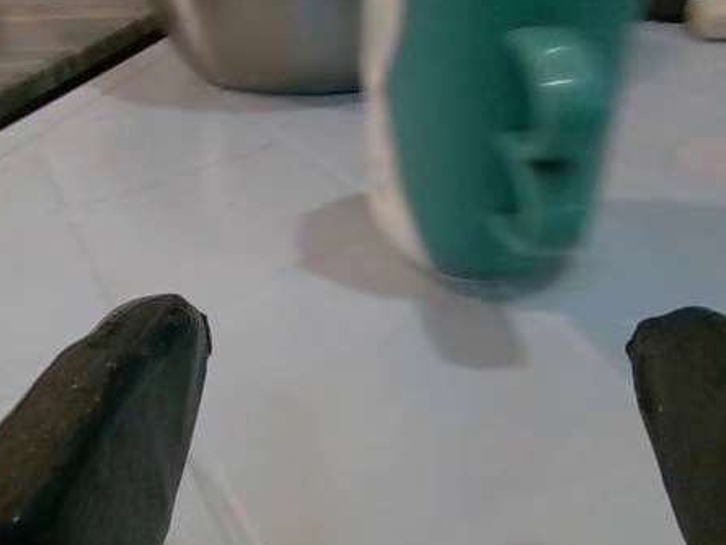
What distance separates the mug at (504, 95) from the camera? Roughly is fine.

0.17 m

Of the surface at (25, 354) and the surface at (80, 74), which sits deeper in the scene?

The surface at (80, 74)

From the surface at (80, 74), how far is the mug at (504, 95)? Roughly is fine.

0.43 m

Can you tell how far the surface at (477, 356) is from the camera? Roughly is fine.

0.19 m

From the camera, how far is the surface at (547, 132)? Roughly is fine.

0.16 m

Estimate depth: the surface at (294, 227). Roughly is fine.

0.26 m

